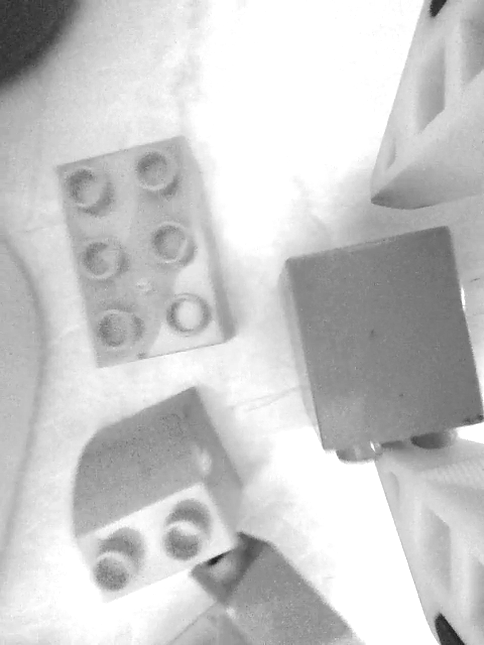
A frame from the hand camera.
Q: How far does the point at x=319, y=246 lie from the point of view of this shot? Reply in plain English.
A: About 0.106 metres.
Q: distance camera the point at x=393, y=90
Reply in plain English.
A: Depth: 0.103 metres.
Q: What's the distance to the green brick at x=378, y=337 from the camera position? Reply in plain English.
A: Depth: 0.074 metres.
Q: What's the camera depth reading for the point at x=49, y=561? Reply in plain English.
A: It's 0.114 metres away.
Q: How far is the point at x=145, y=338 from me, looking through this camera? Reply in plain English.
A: It's about 0.089 metres away.
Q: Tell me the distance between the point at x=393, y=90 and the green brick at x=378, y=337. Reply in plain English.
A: Estimated: 0.072 metres.
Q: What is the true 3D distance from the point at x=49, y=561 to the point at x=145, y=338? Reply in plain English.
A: That's roughly 0.078 metres.
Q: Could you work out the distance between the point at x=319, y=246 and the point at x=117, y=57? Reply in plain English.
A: That's roughly 0.075 metres.
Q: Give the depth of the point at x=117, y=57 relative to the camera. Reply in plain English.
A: Its depth is about 0.107 metres.
